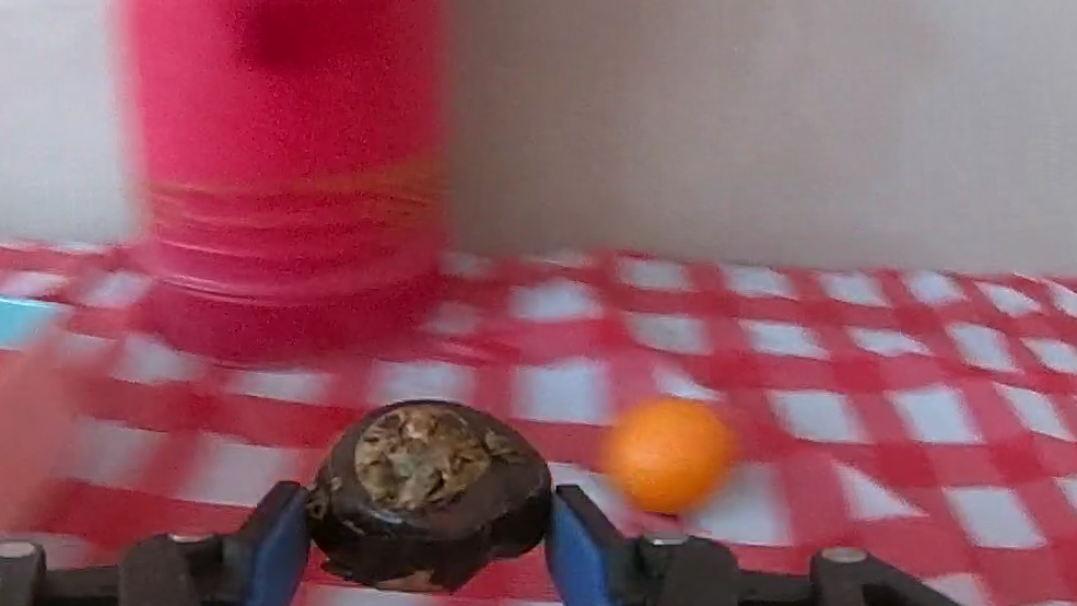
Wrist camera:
Do you know how wide the orange is in centimeters? Answer in a sentence.
The estimated width of the orange is 4.1 cm.
Distance of the red checked tablecloth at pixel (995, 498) from the lens in centimeters? Answer in a sentence.
From where the picture was taken, the red checked tablecloth is about 24.6 cm away.
Camera-to-tall red thermos range in centimeters? Answer in a sentence.
From where the picture was taken, the tall red thermos is about 27.1 cm away.
Estimate the camera's range to the orange. Give it in centimeters. Answer in a sentence.
The orange lies at roughly 24.4 cm from the camera.
